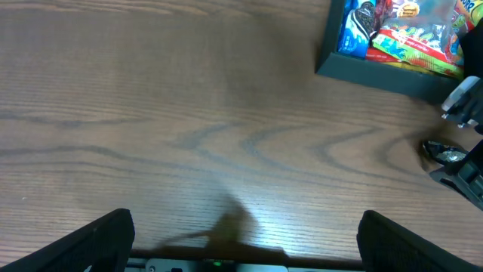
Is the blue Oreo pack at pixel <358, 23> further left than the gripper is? no
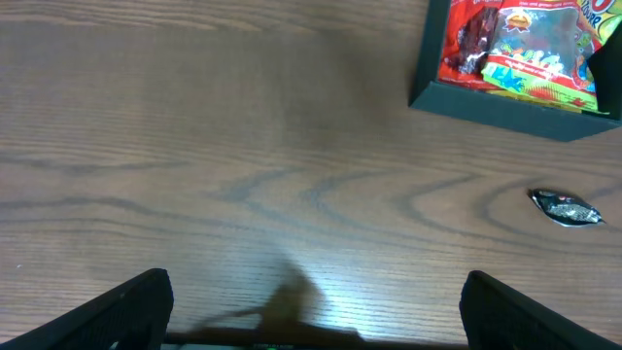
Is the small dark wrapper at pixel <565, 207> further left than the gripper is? no
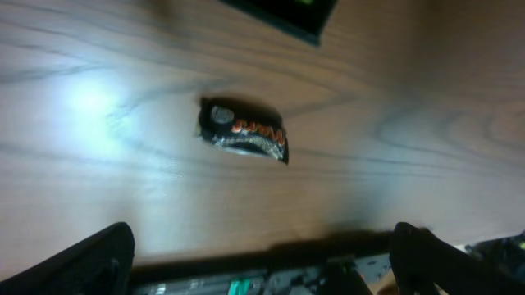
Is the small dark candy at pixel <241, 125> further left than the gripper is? yes
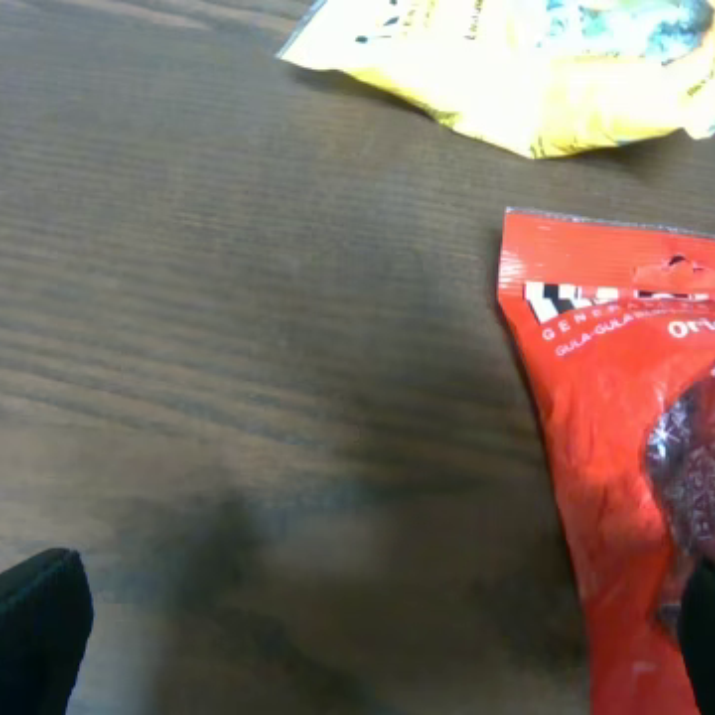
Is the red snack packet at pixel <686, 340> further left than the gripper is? no
